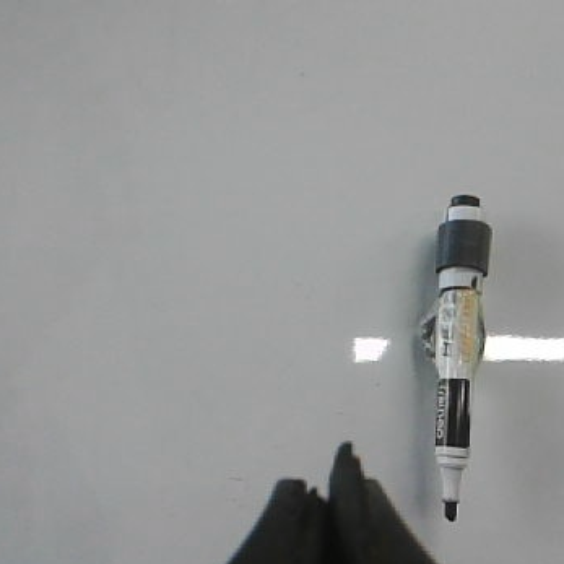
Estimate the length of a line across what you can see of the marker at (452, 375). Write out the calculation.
Actual span: about 13.9 cm
Edges: (443, 512), (464, 196)
Apparent span = sqrt((464 - 443)^2 + (512 - 196)^2) = 317 px
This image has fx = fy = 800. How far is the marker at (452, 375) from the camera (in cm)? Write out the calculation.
Depth = focal length * actual span / apparent span = 800 * 13.9 / 317 = 35.1 cm
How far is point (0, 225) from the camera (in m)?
0.36
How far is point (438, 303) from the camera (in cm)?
35.4
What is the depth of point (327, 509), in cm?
13.4
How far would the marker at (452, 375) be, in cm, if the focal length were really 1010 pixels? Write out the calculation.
Depth = focal length * actual span / apparent span = 1010 * 13.9 / 317 = 44.3 cm
